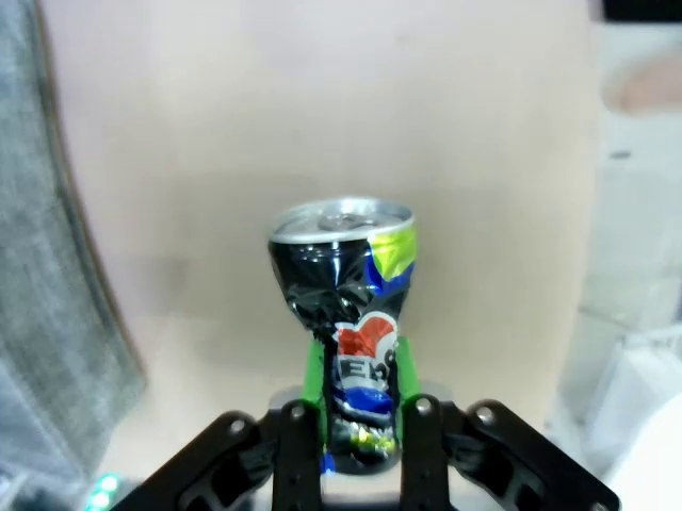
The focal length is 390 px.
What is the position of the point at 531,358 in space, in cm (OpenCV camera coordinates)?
(11.6, 5.7, 21.2)

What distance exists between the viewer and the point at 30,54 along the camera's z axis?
0.130 m

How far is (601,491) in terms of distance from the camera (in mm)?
66

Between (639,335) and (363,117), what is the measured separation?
1.497m

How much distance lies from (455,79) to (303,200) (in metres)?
0.088

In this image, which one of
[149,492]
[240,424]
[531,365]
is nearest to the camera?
[149,492]

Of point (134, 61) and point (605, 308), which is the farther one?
point (605, 308)

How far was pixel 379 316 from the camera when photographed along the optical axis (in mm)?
117

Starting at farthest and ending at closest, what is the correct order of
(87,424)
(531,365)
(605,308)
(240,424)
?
(605,308), (531,365), (87,424), (240,424)

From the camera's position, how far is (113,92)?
0.160 metres

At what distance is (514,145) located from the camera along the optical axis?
16.2 centimetres

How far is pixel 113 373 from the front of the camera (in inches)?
7.74

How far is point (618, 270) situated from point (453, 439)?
1271 millimetres

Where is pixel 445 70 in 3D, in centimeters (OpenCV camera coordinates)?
(4.6, -8.3, 15.1)

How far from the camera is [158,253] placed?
0.195 m

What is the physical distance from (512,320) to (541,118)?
109 millimetres

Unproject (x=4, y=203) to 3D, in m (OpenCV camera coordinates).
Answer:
(-0.150, -0.027, 0.128)

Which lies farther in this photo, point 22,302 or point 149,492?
point 22,302

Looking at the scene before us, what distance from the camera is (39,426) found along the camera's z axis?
13.9 centimetres

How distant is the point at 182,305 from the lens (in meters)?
0.208

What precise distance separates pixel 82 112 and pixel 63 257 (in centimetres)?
7.6

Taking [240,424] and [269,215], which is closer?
[240,424]

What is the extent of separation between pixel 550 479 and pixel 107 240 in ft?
0.740
